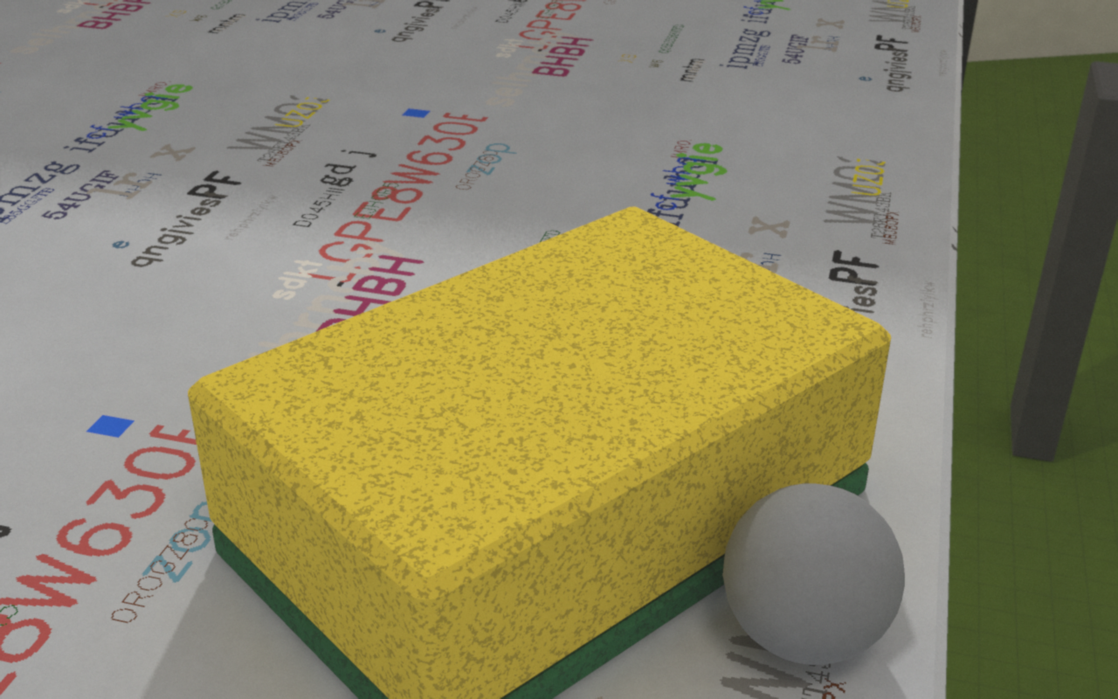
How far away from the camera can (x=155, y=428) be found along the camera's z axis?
24.4cm

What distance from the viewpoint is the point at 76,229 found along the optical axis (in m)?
0.31

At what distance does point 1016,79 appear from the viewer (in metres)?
2.87

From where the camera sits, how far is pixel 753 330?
0.689 ft

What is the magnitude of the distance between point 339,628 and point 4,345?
12.8cm

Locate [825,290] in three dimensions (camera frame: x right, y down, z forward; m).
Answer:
(0.060, -0.013, 0.291)

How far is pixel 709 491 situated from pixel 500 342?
4.2 cm

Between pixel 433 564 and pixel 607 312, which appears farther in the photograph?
pixel 607 312

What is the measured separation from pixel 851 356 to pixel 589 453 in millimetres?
51

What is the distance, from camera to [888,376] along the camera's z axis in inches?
10.29

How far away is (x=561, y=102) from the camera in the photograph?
387 mm

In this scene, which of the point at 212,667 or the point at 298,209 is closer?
the point at 212,667

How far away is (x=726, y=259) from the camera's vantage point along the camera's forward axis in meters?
0.23

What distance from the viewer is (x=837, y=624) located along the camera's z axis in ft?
0.59

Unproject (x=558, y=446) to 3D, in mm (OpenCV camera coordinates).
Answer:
(0, 14, 183)

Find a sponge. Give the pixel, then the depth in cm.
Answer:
[529,455], 18.1 cm

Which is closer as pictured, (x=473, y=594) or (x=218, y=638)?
(x=473, y=594)

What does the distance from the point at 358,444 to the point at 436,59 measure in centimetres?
25.8
